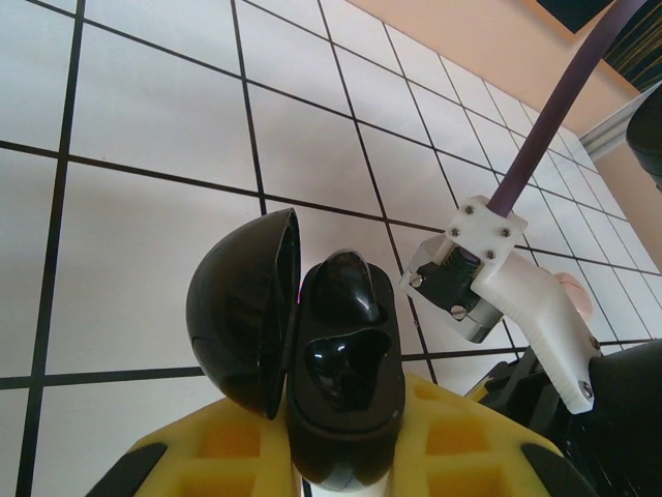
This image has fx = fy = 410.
Query: Could you check which is nearer to the camera, the surface at (445,46) or the surface at (550,457)?
Result: surface at (550,457)
Query: How far is the charging case at pixel (336,358) located from the surface at (445,46) (m)? Just the number.
Result: 0.570
Query: 0.039 m: is the charging case at pixel (336,358) farther than that from the camera? Return a boolean.
Result: True
Query: The surface at (497,200) and the surface at (314,411): distance (m)? Just the number.
Result: 0.100
Query: Is the surface at (497,200) further back in the scene than the surface at (383,175)? Return a boolean.
Result: False
